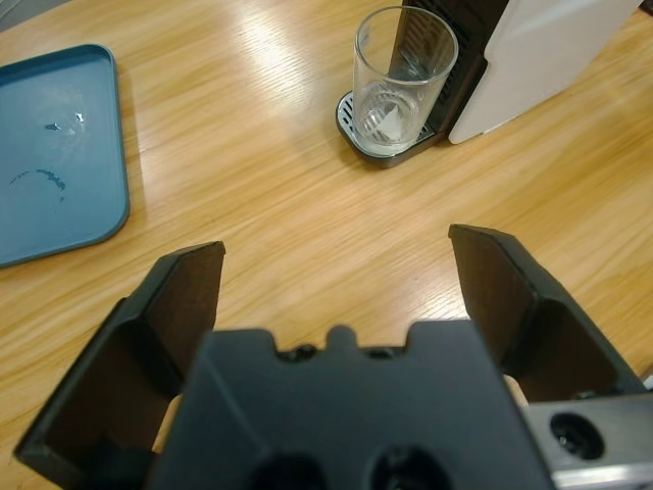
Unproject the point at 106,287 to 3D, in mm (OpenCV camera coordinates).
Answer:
(-199, 20, 264)

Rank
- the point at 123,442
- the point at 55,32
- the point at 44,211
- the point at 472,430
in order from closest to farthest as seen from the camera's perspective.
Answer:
the point at 472,430, the point at 123,442, the point at 44,211, the point at 55,32

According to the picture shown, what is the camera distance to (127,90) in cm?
32.2

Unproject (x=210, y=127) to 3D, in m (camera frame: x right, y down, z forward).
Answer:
(-0.127, -0.142, 0.313)

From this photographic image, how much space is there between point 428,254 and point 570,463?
250mm

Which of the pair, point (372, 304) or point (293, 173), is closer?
point (372, 304)

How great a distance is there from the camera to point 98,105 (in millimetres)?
311

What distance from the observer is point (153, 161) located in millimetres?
300

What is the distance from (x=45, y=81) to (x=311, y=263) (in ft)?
1.177

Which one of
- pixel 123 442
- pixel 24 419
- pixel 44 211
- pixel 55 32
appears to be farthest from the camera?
pixel 55 32

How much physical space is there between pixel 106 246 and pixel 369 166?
25.9cm

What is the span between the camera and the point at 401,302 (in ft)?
0.889

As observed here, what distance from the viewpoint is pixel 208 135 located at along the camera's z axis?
12.22 inches

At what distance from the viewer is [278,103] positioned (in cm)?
32.4

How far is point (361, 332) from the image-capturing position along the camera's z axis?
0.862 ft

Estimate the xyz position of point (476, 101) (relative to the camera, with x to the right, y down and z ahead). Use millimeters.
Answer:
(120, -137, 253)

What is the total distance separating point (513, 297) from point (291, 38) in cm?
39.2

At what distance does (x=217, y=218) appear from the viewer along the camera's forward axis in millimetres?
286

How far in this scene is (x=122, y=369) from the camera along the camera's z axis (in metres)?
0.072

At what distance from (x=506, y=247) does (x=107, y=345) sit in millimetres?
107

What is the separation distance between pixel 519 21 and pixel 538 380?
0.723ft

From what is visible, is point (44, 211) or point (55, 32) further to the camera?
point (55, 32)

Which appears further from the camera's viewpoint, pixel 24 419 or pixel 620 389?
pixel 24 419
